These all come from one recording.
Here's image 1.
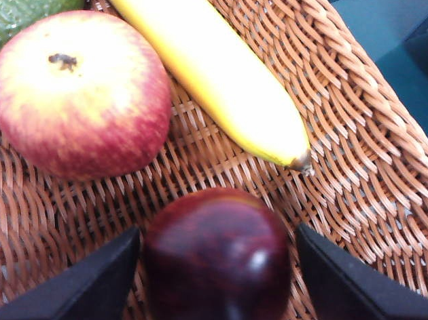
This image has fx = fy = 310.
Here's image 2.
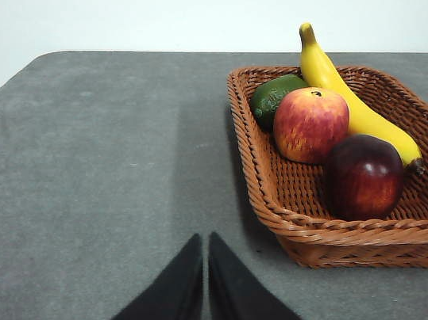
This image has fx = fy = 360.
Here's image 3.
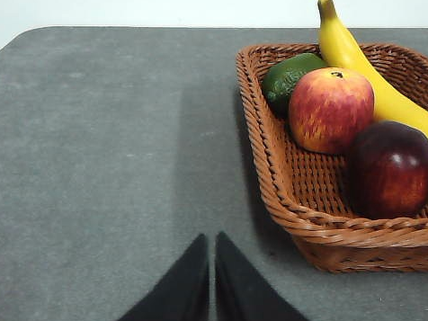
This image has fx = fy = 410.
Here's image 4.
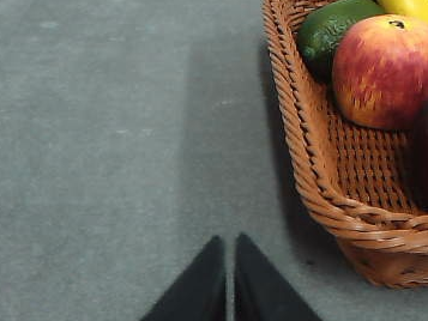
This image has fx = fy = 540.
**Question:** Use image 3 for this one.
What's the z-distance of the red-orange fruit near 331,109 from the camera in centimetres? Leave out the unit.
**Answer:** 32

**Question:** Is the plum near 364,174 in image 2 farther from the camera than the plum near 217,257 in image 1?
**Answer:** yes

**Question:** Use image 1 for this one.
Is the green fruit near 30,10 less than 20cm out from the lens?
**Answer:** yes

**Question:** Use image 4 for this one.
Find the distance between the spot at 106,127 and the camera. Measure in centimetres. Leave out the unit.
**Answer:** 38

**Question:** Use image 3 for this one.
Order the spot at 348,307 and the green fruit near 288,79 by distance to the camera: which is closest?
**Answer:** spot at 348,307

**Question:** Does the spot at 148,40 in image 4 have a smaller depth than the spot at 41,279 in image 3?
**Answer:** no

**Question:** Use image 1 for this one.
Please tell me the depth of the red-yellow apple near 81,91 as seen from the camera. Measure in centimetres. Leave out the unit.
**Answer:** 11

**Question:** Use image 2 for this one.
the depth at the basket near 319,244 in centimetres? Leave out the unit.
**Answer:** 21

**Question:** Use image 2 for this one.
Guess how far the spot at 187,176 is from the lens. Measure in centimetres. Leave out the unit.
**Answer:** 35

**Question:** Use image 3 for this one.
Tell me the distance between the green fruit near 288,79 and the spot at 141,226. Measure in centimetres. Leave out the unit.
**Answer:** 20

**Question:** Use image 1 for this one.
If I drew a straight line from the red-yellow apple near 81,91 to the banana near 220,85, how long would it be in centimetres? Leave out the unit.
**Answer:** 6

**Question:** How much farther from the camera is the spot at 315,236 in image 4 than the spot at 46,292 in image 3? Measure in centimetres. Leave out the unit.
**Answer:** 4

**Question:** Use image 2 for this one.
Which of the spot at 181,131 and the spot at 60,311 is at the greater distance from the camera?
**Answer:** spot at 181,131

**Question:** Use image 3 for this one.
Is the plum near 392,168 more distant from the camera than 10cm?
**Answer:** yes

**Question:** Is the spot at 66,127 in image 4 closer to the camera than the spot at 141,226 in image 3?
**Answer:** no

